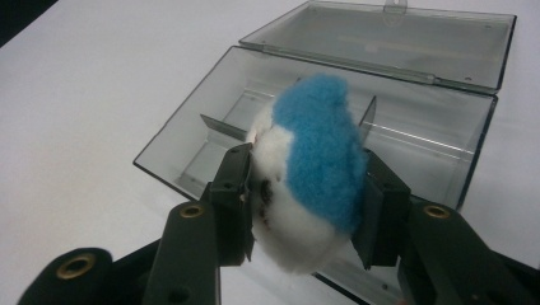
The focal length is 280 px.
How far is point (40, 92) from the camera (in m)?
0.369
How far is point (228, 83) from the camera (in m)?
0.236
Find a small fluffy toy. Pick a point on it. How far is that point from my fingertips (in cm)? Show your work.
Where the fingertips would meet: at (291, 168), depth ~ 11.2 cm
Small fluffy toy: at (310, 158), depth ~ 8.1 cm
Ahead = object depth - fingertip depth = 8.1 - 11.2 = -3.1 cm
Right of the fingertips ~ 0.3 cm
Down from the fingertips ~ -0.5 cm
Total distance = sqrt(ahead**2 + right**2 + down**2) = sqrt((-3.1)**2 + 0.3**2 + (-0.5)**2) = 3.2 cm
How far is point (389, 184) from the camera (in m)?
0.075
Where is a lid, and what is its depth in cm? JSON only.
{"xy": [437, 47], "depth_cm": 22.3}
